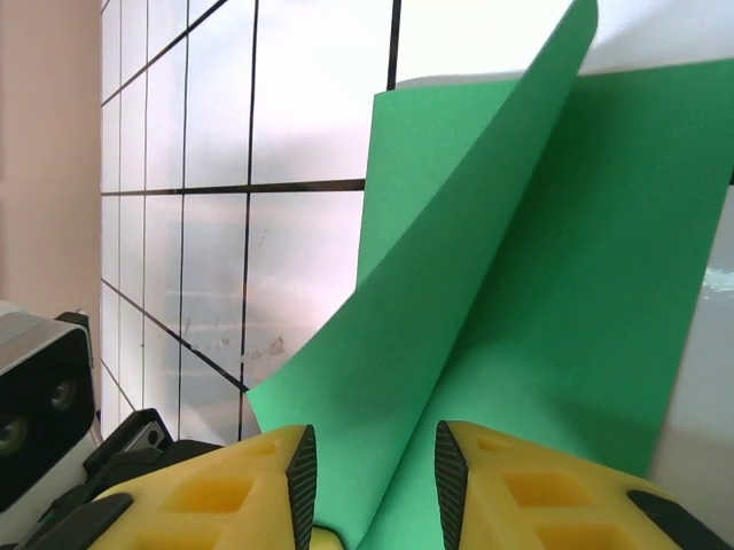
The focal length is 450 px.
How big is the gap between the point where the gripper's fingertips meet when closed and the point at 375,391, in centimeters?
2.0

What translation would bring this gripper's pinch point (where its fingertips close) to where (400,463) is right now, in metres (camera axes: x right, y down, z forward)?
(0.008, 0.022, 0.046)

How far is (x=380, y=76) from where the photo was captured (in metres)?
0.143

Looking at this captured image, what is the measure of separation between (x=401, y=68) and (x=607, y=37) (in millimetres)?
61

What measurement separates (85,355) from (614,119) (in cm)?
15.7

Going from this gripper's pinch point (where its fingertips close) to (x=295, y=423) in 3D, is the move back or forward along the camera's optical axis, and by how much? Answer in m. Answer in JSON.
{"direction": "forward", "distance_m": 0.024}

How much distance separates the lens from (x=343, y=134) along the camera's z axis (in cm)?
15.9

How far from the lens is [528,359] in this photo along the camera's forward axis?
10.6 centimetres

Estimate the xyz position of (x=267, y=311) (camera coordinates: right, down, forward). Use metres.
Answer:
(-0.045, 0.014, 0.207)

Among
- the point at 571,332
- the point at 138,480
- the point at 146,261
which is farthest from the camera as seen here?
the point at 146,261

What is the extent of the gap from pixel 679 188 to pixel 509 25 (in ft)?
0.183

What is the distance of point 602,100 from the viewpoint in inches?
3.59

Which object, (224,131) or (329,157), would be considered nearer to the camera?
(329,157)

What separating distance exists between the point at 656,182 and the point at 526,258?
30mm

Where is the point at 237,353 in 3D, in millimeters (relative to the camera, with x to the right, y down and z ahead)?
(-67, 38, 235)

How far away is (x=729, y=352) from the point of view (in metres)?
0.076

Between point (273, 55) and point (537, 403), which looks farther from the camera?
point (273, 55)

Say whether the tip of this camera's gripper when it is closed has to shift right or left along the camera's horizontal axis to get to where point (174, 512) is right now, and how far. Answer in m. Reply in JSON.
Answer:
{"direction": "left", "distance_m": 0.028}

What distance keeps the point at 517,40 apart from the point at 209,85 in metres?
0.203

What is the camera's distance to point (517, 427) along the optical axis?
10.9cm

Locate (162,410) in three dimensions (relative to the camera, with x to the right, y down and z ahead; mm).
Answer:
(-159, 102, 350)

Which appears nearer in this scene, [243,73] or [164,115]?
[243,73]

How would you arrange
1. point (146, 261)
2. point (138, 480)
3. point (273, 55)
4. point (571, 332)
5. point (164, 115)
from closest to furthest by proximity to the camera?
point (138, 480) → point (571, 332) → point (273, 55) → point (164, 115) → point (146, 261)

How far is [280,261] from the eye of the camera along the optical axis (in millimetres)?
197

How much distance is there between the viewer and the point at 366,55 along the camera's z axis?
0.149 meters

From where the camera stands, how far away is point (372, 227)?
14.2 cm

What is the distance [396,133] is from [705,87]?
0.078 metres
